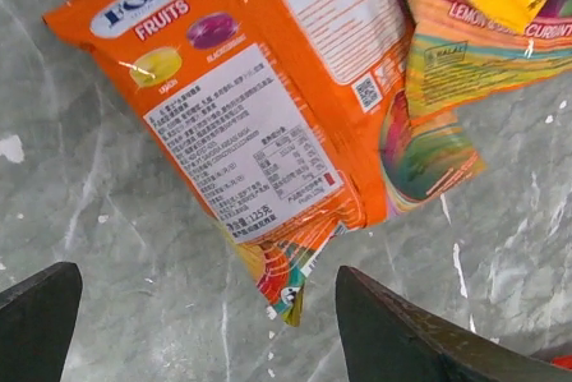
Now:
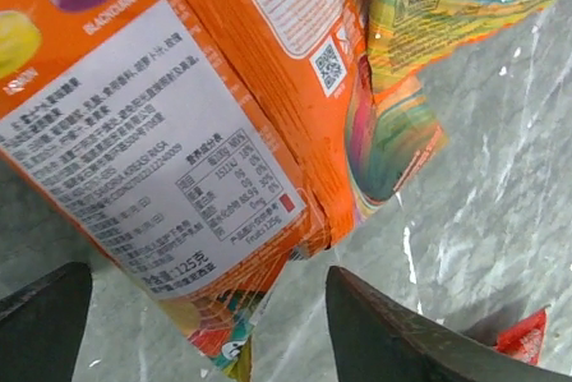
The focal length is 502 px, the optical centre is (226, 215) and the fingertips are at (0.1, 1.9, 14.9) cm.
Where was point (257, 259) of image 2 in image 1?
[306, 216]
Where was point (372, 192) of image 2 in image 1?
[404, 189]
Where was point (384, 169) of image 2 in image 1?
[417, 174]
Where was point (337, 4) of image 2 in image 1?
[377, 52]
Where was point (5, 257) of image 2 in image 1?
[141, 213]
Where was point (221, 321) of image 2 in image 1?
[280, 264]
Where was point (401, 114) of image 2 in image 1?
[436, 138]
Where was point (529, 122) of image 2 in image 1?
out of view
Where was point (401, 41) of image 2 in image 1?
[434, 83]
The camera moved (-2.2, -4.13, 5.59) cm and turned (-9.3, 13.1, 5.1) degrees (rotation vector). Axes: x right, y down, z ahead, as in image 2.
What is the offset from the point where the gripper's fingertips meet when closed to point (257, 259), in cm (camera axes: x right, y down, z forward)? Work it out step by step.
Same point in image 1: (306, 216)
Lens distortion: small
Without the rotation = (306, 216) rotated by (9.3, -13.1, -5.1) degrees = (187, 132)
Parallax in y = 132 − 259 = -127 px
Pixels from centre = 132 − 215 = -83 px
Depth = (focal length × move down − pixels from centre × move ahead) ÷ parallax = (502 × (-4.13) − (-83) × 5.59) ÷ (-127) = (-2073.26 − (-463.97)) ÷ (-127) = -1609.29 ÷ (-127) = 12.7 cm
Right of the camera = (x − centre x) × depth ÷ focal length = (257 − 226) × 12.7 ÷ 502 = 0.8 cm
Down from the camera = (y − centre y) × depth ÷ focal length = (259 − 215) × 12.7 ÷ 502 = 1.1 cm
Offset = (right, down, depth) − fingertips = (0.8, 1.1, 12.7) − (0.1, 1.9, 14.9) = (0.7, -0.8, -2.2) cm
Between the fingers? no
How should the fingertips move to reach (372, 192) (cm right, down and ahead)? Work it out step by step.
Same point in image 1: (404, 189)
Lens distortion: small
Without the rotation = (404, 189) rotated by (9.3, -13.1, -5.1) degrees = (279, 99)
Parallax in x = 279 − 372 = -93 px
Pixels from centre = 279 − 226 = 53 px
Depth = (focal length × move right − pixels from centre × move ahead) ÷ parallax = (502 × (-2.2) − 53 × 5.59) ÷ (-93) = (-1104.4 − 296.27) ÷ (-93) = -1400.67 ÷ (-93) = 15.1 cm
Right of the camera = (x − centre x) × depth ÷ focal length = (372 − 226) × 15.1 ÷ 502 = 4.4 cm
Down from the camera = (y − centre y) × depth ÷ focal length = (192 − 215) × 15.1 ÷ 502 = -0.7 cm
Offset = (right, down, depth) − fingertips = (4.4, -0.7, 15.1) − (0.1, 1.9, 14.9) = (4.3, -2.6, 0.2) cm
Between the fingers? no
